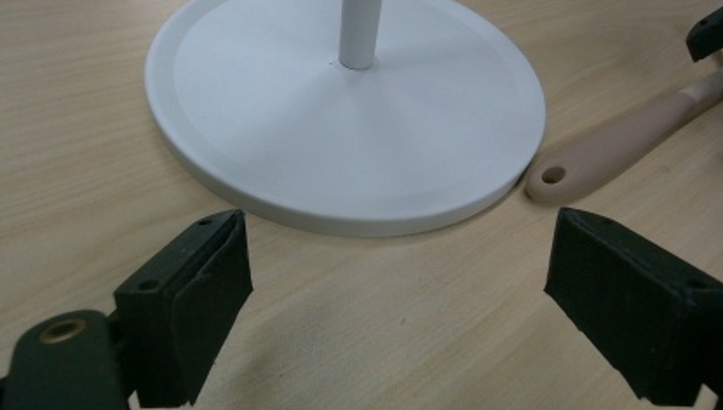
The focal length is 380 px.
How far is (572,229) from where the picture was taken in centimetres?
8.7

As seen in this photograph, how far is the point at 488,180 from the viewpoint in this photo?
16.7 cm

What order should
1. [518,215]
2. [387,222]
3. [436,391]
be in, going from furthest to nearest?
[518,215], [387,222], [436,391]

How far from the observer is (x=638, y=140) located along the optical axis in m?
0.200

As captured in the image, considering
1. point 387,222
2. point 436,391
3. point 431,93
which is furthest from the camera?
point 431,93

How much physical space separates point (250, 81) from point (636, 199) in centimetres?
20.1

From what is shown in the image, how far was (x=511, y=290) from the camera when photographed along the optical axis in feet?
0.491

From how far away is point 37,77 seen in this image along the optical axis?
183 millimetres

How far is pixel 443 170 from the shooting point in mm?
168

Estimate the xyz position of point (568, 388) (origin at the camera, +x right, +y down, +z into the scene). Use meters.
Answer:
(0.072, 0.064, 0.131)

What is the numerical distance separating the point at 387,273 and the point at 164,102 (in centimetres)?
12.4

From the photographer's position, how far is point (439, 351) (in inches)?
5.21

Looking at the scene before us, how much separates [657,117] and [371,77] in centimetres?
16.2

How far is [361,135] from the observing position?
6.86 inches

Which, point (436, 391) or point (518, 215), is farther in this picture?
point (518, 215)

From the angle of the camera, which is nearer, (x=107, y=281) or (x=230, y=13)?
(x=107, y=281)

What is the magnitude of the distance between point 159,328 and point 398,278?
98 millimetres

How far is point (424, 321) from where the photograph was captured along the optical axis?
13.8cm

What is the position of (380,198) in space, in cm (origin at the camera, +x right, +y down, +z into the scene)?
(0.8, -0.3, 15.4)

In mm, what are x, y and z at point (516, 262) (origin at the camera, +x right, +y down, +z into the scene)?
(65, 24, 157)

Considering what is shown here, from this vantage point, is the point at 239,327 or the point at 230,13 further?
the point at 230,13

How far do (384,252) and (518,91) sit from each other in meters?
0.125

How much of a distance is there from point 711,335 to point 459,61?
0.615ft
